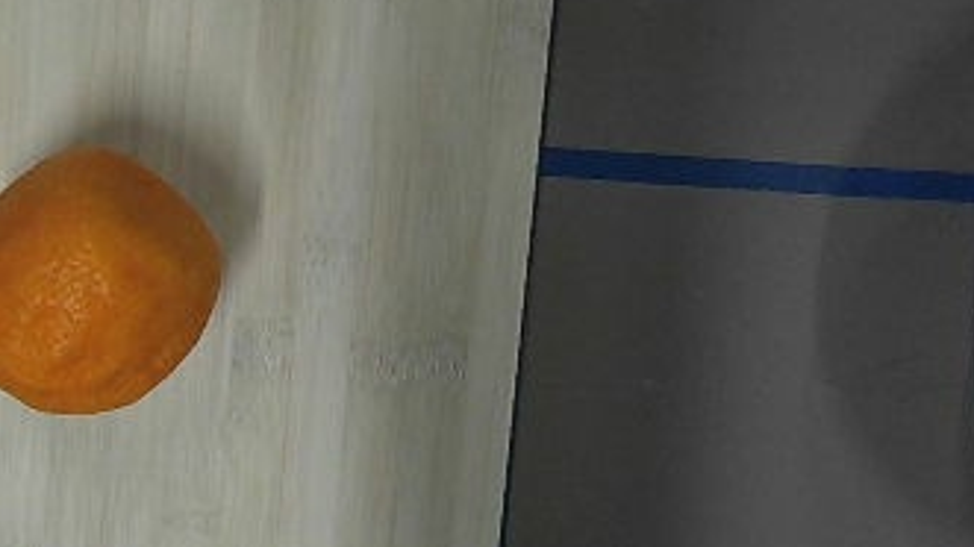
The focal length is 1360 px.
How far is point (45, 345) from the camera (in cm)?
38.0
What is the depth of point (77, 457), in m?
0.457
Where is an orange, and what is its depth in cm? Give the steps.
Location: (89, 269)
Edges: (12, 392), (157, 174)
Apparent span = √((157 - 12)² + (392 - 174)²) = 262 px
Real span ≈ 7.6 cm
Depth = focal length · real span / apparent span = 1360 · 7.6 / 262 = 39.5 cm
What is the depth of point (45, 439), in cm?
45.6
